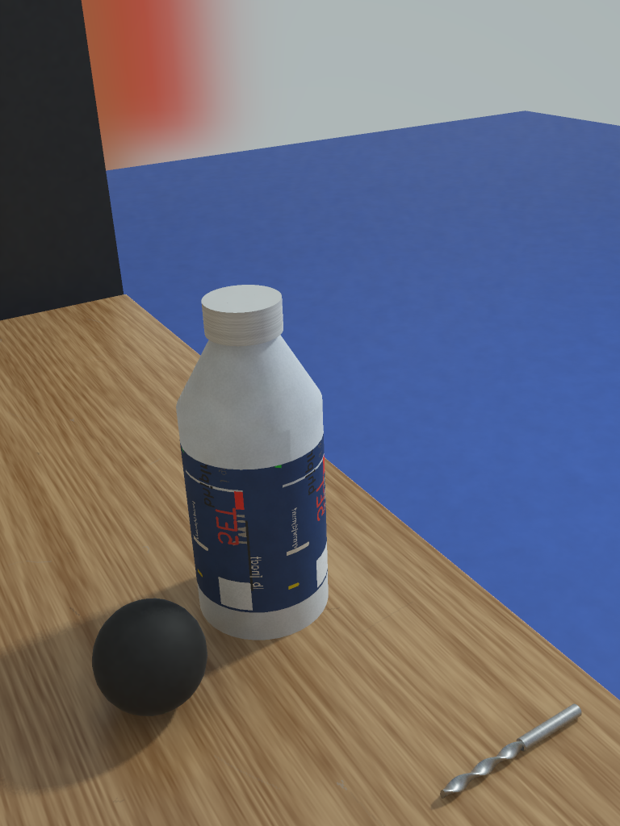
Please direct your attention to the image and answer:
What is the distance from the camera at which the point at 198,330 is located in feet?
8.449

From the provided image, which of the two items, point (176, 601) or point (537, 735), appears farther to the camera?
point (176, 601)

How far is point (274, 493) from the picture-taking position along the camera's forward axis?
32.3 centimetres

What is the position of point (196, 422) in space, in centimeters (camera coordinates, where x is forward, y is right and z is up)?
(31.6, -4.2, -0.3)

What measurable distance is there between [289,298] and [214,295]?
98.27 inches

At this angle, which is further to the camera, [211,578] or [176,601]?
[176,601]

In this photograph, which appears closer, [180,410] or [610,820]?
[610,820]

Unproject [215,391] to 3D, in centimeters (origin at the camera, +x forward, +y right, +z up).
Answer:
(31.3, -3.5, 0.8)

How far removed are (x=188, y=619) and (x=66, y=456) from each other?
212 millimetres

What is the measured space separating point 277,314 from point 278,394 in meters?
0.029

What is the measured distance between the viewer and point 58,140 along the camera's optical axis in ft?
2.327

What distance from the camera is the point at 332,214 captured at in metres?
3.725

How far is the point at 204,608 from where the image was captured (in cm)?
36.6

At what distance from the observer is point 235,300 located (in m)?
0.313

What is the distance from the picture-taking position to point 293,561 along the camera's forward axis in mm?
342

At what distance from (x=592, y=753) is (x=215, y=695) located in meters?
0.141

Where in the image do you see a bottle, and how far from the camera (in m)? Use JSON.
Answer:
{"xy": [254, 471], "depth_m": 0.317}

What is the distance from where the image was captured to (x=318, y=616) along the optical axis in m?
0.367
